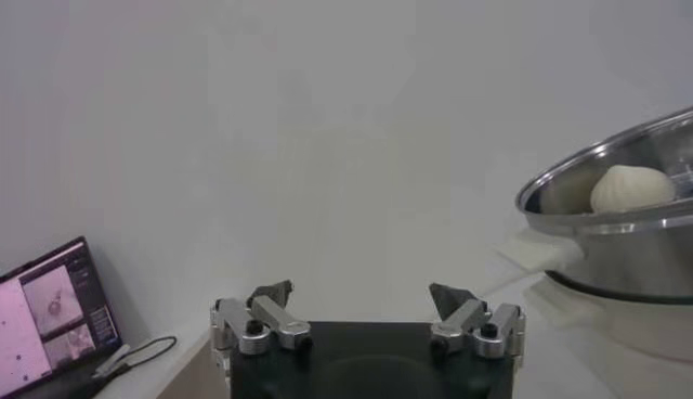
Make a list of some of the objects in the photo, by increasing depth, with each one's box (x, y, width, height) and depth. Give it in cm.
metal steamer pot: [510, 107, 183, 198]; 25.5 cm
white steamed bun: [590, 165, 86, 48]; 39.1 cm
black laptop: [0, 237, 122, 162]; 74.5 cm

